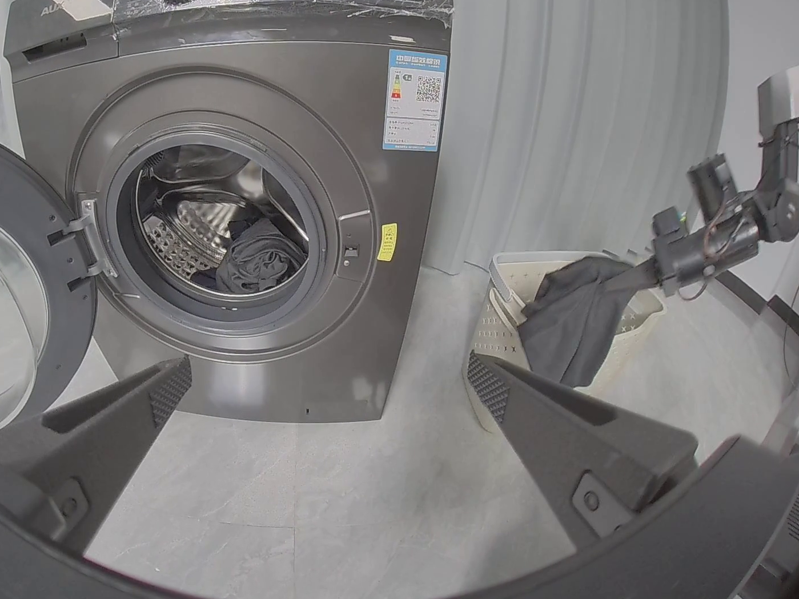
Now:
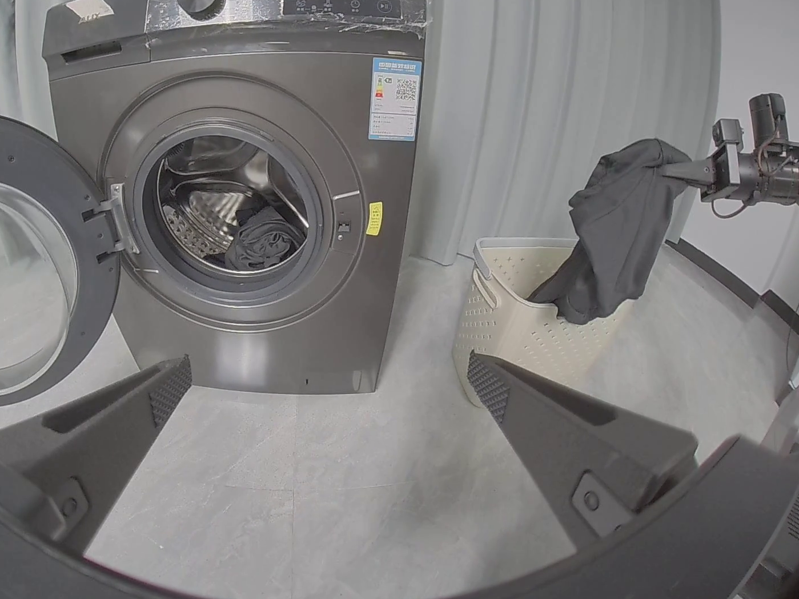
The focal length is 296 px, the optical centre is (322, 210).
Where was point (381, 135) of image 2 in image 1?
[398, 144]
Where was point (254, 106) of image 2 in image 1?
[243, 108]
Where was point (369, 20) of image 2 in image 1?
[384, 3]
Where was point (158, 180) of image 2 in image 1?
[137, 193]
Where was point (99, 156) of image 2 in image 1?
[66, 169]
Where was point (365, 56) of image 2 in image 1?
[380, 47]
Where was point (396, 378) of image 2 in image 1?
[403, 402]
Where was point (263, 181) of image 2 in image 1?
[257, 190]
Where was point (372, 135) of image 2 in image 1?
[387, 144]
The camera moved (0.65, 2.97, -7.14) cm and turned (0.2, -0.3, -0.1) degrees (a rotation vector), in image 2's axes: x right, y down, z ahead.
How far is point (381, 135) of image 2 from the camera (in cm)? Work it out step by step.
Match in image 1: (398, 144)
Lens distortion: small
Without the rotation = (398, 144) rotated by (-0.2, 0.3, 0.1) degrees = (400, 145)
Shift in x = 400 - 381 = 19 px
Pixels from centre = 400 - 322 = 78 px
Depth = (focal length · move right - pixels from centre · move ahead) / shift = (296 · 0.65 - 78 · (-7.14)) / 19 = (192.4 - (-556.92)) / 19 = 749.32 / 19 = 39.4 cm
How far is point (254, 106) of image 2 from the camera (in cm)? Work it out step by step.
Match in image 1: (243, 108)
Lens distortion: small
Without the rotation = (243, 108) rotated by (-0.2, 0.3, 0.1) degrees = (245, 109)
Shift in x = 245 - 254 = -9 px, too small to triangulate
Depth ≈ 39.4 cm
